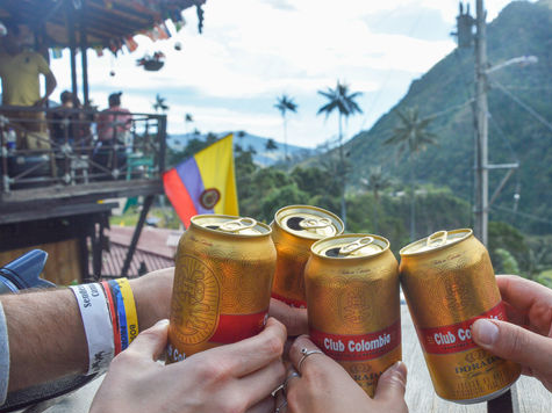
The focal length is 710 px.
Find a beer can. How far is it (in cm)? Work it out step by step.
Location: (452, 311)
Edge pixels: (436, 234), (478, 401)
Apparent size = √((478 - 436)² + (401 - 234)²) = 172 px
Actual size ≈ 11.6 cm
Distance from the camera = focal length × actual size / apparent size = 710 × 11.6 / 172 = 47.9 cm
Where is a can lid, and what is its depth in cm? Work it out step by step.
Location: (230, 225)
Edge pixels: (191, 219), (271, 230)
Apparent size = √((271 - 191)² + (230 - 219)²) = 81 px
Actual size ≈ 5.5 cm
Distance from the camera = focal length × actual size / apparent size = 710 × 5.5 / 81 = 48.2 cm
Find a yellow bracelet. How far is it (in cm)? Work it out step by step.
Location: (129, 309)
Edge pixels: (124, 279), (131, 341)
Apparent size = √((131 - 124)² + (341 - 279)²) = 62 px
Actual size ≈ 4.9 cm
Distance from the camera = focal length × actual size / apparent size = 710 × 4.9 / 62 = 56.1 cm
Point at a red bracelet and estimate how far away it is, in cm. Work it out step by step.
Location: (113, 318)
Edge pixels: (105, 281), (119, 353)
Apparent size = √((119 - 105)² + (353 - 281)²) = 73 px
Actual size ≈ 5.7 cm
Distance from the camera = focal length × actual size / apparent size = 710 × 5.7 / 73 = 55.4 cm
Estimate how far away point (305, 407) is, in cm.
44.1
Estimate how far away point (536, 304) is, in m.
0.527
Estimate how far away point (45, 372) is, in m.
0.533
